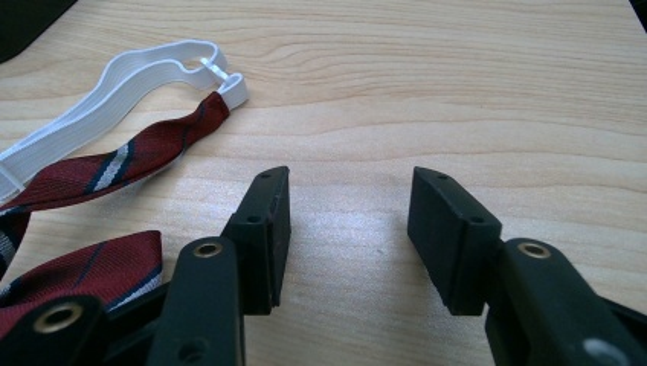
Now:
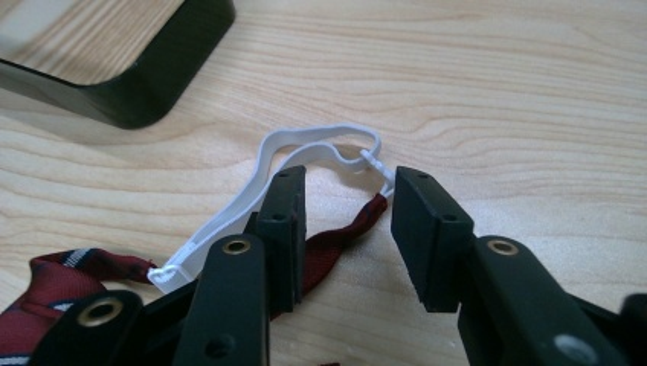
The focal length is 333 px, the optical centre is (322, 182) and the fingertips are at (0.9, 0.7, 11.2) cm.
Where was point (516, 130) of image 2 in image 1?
[355, 49]
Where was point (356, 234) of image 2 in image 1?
[198, 132]
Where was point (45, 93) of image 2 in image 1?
out of view
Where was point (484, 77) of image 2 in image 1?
[331, 12]
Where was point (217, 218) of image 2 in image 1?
[53, 127]
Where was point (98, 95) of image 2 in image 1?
out of view
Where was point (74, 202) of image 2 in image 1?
out of view
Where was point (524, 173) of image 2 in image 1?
[359, 79]
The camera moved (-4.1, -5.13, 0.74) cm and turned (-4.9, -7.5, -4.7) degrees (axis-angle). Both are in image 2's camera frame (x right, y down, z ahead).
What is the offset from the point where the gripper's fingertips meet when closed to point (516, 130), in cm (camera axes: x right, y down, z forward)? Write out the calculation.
In image 1: (355, 49)
Lens distortion: small
With the camera's turn undone = (355, 49) rotated by (4.9, 7.5, 4.7) degrees = (415, 16)
Shift in y = 16 - 130 = -114 px
Pixels from centre = 16 - 182 = -166 px
Depth = (focal length * move down - pixels from centre * move ahead) / shift = (333 * (-5.13) - (-166) * 0.74) / (-114) = (-1708.29 - (-122.84)) / (-114) = -1585.45 / (-114) = 13.9 cm
Right of the camera = (x - centre x) * depth / focal length = (516 - 322) * 13.9 / 333 = 8.1 cm
Down from the camera = (y - centre y) * depth / focal length = (130 - 182) * 13.9 / 333 = -2.2 cm
Offset = (right, down, depth) - fingertips = (8.1, -2.2, 13.9) - (0.9, 0.7, 11.2) = (7.2, -2.9, 2.7) cm
Between the fingers? no
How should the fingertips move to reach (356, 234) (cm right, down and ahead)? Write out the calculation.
In image 1: (198, 132)
Lens distortion: small
With the camera's turn undone = (198, 132) rotated by (4.9, 7.5, 4.7) degrees = (249, 97)
Shift in y = 97 - 234 = -137 px
Pixels from centre = 97 - 182 = -85 px
Depth = (focal length * move down - pixels from centre * move ahead) / shift = (333 * (-5.13) - (-85) * 0.74) / (-137) = (-1708.29 - (-62.9)) / (-137) = -1645.39 / (-137) = 12.0 cm
Right of the camera = (x - centre x) * depth / focal length = (356 - 322) * 12.0 / 333 = 1.2 cm
Down from the camera = (y - centre y) * depth / focal length = (234 - 182) * 12.0 / 333 = 1.9 cm
Offset = (right, down, depth) - fingertips = (1.2, 1.9, 12.0) - (0.9, 0.7, 11.2) = (0.3, 1.2, 0.8) cm
Between the fingers? maybe
